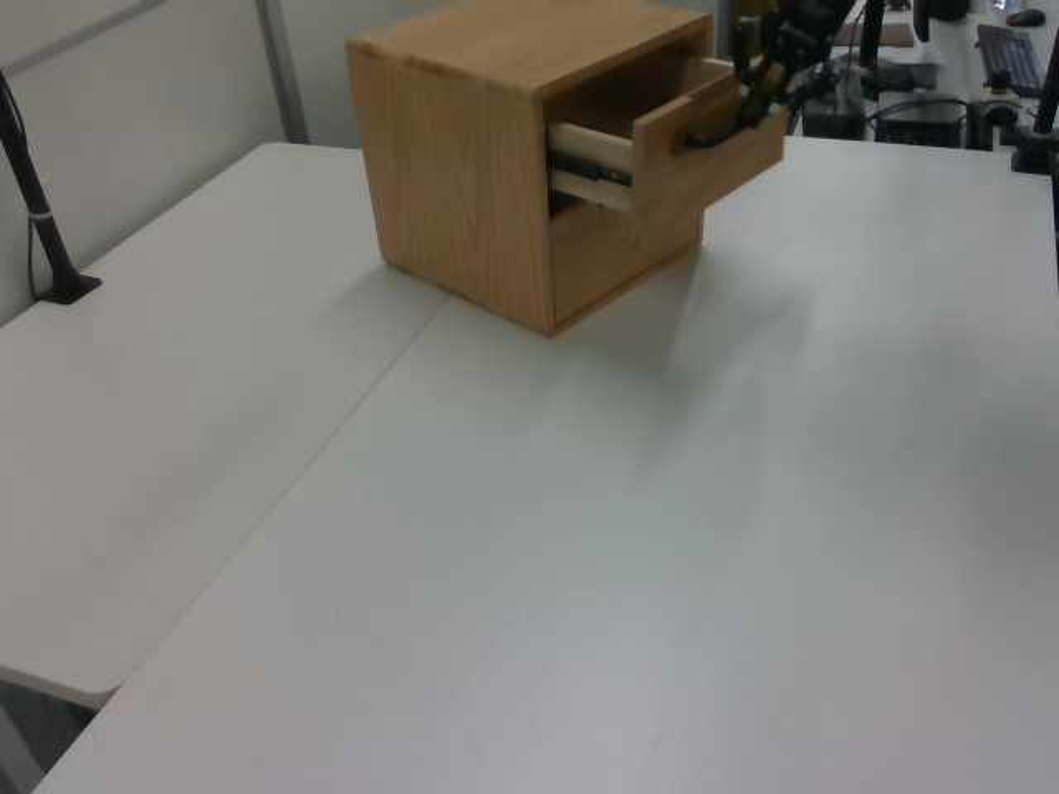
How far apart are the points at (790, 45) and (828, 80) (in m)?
0.056
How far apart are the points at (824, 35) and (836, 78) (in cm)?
5.4
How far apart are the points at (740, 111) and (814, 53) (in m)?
0.102
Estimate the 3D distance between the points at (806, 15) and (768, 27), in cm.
5.3
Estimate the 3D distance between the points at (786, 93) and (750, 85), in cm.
4.1
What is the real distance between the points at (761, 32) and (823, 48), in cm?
6.7
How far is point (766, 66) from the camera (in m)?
1.101
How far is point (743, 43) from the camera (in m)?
1.100
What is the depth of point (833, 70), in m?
1.091
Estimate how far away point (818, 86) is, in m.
1.099
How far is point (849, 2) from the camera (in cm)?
103.0
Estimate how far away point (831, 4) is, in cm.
102.6
